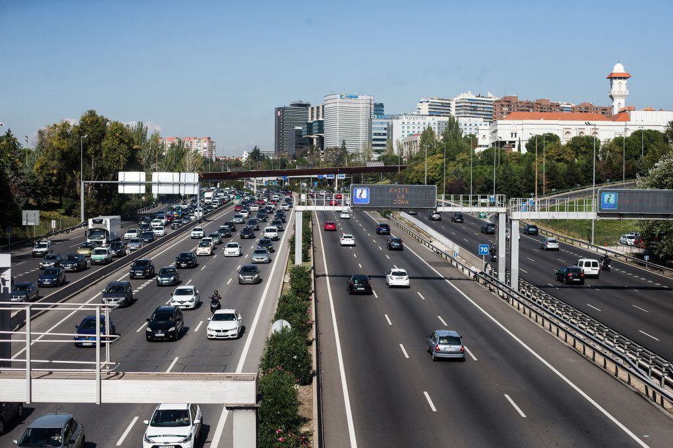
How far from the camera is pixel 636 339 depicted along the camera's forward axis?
109 ft

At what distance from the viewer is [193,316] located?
38559mm

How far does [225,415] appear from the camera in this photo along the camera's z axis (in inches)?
881

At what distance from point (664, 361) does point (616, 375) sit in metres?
2.22

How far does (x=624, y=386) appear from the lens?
84.7 ft

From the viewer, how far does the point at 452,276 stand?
2154 inches

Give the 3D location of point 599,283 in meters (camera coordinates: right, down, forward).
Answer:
(19.65, 4.44, 52.36)

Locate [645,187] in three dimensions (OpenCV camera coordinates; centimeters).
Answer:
(2724, -318, 6186)

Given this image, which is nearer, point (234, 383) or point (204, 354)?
point (234, 383)

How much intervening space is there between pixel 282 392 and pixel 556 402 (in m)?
10.1

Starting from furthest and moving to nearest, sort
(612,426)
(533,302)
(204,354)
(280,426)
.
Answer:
(533,302), (204,354), (612,426), (280,426)

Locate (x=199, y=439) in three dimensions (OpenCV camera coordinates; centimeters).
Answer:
(-385, 605, 1973)

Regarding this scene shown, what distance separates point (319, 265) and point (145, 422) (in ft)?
131

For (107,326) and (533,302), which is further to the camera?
(533,302)

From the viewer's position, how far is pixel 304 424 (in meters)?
20.8

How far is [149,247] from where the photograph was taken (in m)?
66.9

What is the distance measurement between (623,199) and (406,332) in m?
20.9

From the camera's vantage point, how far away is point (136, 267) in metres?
51.5

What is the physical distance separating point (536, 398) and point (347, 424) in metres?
7.11

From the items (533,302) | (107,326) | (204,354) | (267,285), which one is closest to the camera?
(107,326)

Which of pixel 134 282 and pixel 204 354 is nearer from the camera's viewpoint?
pixel 204 354

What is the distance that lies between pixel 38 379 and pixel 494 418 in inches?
576

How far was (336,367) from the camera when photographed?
91.1 feet
